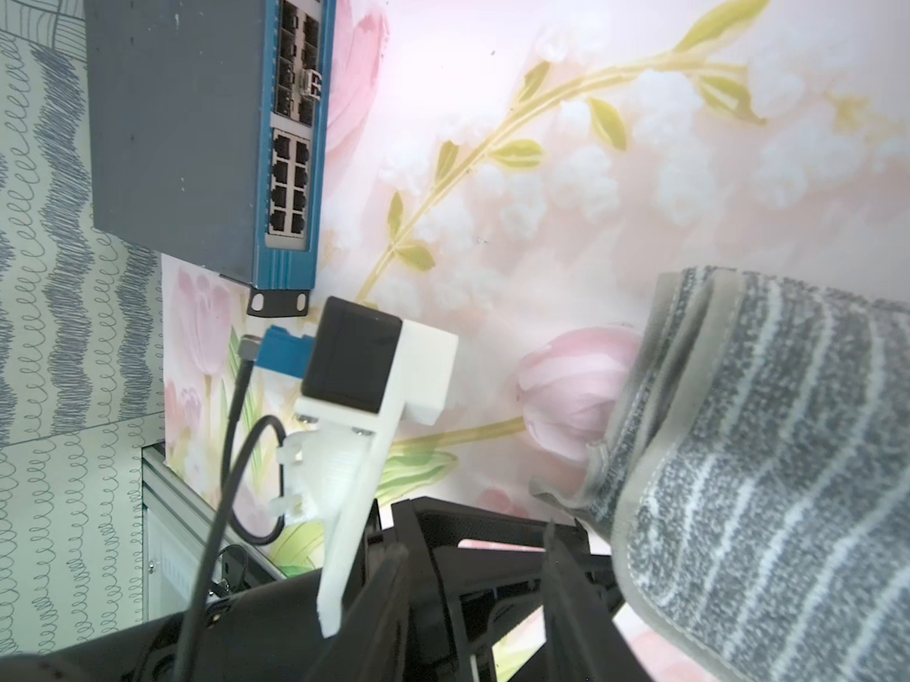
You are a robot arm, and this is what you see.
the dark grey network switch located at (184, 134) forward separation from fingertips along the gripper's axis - 24.6 cm
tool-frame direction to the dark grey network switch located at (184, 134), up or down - Up
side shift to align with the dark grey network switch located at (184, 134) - Left: 20.6 cm
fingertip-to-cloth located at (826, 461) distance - 11.9 cm
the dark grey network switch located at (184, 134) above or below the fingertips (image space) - Above
